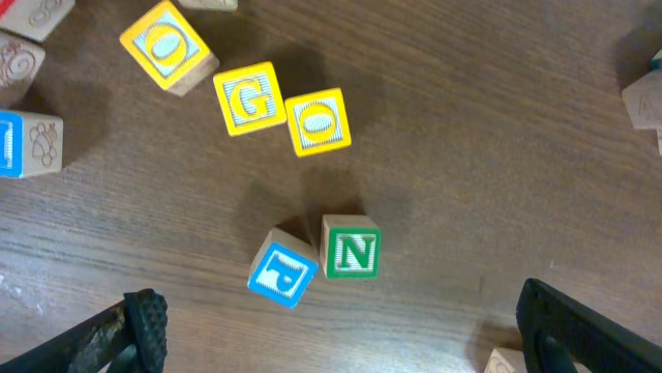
In camera terms, the target is the plain cube @ (31,17): what left/right, up/down and forward/back move should the yellow cube @ (318,123) make to get there?
(a) left 0.137 m / up 0.049 m / back 0.015 m (b) right 0.137 m / up 0.049 m / back 0.015 m (c) left 0.137 m / down 0.049 m / back 0.015 m (d) right 0.137 m / down 0.049 m / back 0.015 m

(a)

Would a finger opening of 0.01 m be too small for the yellow cube @ (318,123)?
(a) No (b) Yes

(b)

